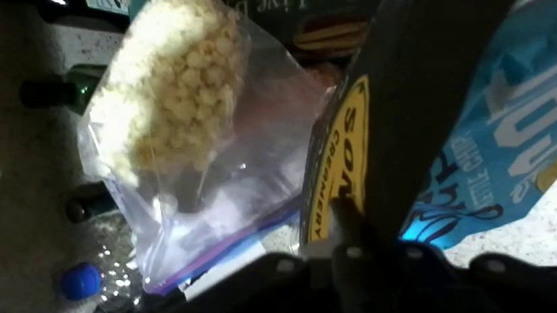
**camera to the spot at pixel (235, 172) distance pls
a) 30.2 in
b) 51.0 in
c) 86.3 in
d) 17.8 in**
d

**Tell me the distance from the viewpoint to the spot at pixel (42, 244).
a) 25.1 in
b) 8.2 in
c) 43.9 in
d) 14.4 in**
a

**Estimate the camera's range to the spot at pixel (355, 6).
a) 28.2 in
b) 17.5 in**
b

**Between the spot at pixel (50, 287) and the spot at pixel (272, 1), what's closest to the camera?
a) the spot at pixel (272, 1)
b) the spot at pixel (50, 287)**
a

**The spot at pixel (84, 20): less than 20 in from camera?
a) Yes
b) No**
b

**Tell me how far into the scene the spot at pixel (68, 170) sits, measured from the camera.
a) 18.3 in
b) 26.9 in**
b

